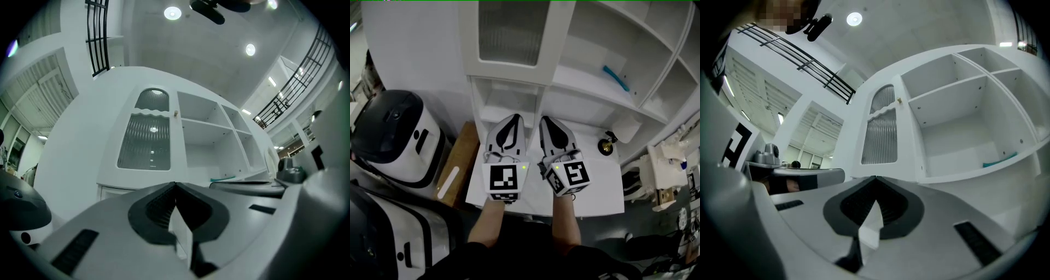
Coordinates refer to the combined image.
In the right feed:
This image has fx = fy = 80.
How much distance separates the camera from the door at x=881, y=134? 35.8 centimetres
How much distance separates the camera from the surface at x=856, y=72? 306.6 centimetres
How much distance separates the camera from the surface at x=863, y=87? 199.7 centimetres
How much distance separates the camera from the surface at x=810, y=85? 124.4 centimetres
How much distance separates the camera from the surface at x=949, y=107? 30.7 centimetres
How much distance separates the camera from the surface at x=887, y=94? 45.6 centimetres
